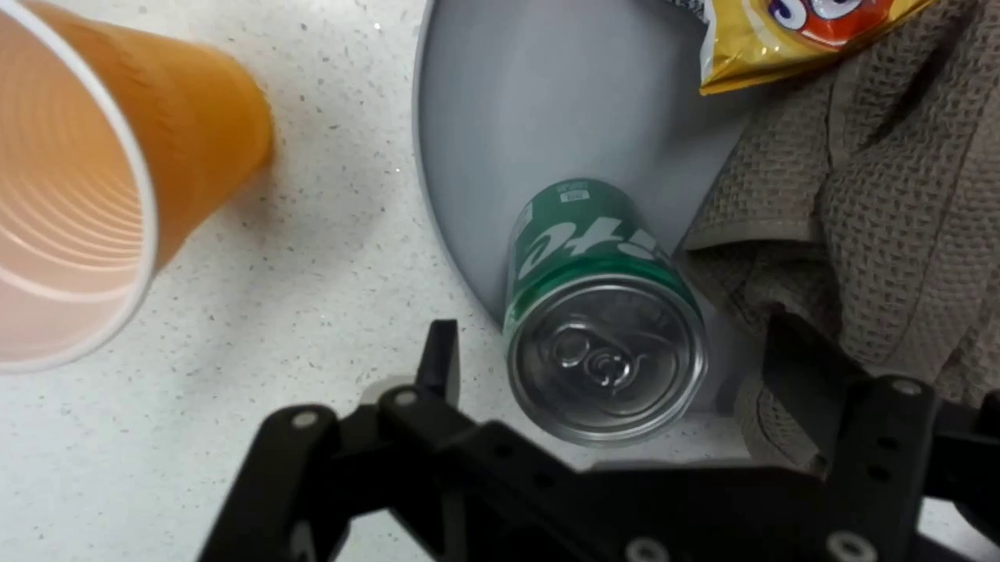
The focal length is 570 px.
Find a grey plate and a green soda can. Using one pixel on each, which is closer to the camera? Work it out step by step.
Grey plate: pixel (557, 98), depth ≈ 22.7 cm
Green soda can: pixel (602, 318), depth ≈ 15.1 cm
Comparison: 15.1 < 22.7
Closer to the camera: green soda can
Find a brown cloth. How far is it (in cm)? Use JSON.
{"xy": [845, 232], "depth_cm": 18.6}
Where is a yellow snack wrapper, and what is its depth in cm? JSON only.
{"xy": [776, 37], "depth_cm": 17.6}
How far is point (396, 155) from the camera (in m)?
0.238
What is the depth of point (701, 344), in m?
0.152
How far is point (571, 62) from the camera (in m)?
0.222
